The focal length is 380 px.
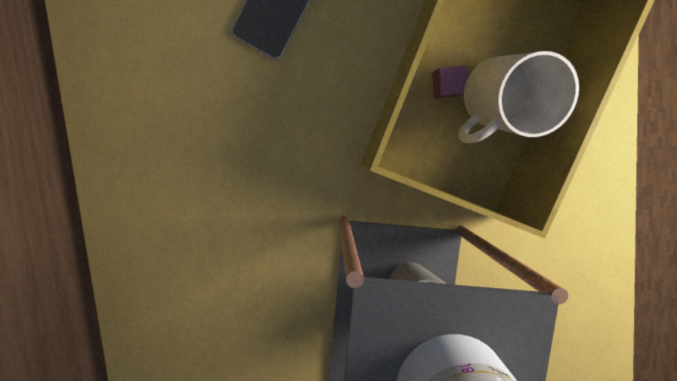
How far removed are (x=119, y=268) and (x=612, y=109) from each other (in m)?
0.696

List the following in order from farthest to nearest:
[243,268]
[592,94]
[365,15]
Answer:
[243,268], [365,15], [592,94]

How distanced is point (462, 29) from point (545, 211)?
0.249 meters

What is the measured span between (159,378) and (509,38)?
2.171ft

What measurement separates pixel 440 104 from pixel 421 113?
26 mm

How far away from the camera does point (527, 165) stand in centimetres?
48.5

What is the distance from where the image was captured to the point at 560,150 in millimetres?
428

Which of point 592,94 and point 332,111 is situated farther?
point 332,111

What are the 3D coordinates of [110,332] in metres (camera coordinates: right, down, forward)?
(-0.316, 0.196, 0.532)

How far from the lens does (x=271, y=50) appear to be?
48.3 centimetres

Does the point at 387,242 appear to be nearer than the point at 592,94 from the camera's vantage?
No

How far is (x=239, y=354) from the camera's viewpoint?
1.773ft

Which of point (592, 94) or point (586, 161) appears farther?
point (586, 161)

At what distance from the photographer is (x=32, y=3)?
488 millimetres

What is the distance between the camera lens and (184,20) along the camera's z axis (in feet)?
1.589

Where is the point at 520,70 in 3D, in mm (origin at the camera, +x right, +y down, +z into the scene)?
(220, -144, 462)

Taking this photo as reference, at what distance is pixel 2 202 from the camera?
1.380 feet

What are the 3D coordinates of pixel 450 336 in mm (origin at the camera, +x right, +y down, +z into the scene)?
(87, 113, 297)

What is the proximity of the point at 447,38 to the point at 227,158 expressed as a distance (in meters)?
0.324

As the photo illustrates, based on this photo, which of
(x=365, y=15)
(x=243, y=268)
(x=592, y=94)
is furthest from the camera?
(x=243, y=268)

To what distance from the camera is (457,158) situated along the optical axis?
0.511 m

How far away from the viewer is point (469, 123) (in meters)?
0.452

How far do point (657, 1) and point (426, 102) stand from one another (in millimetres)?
1059
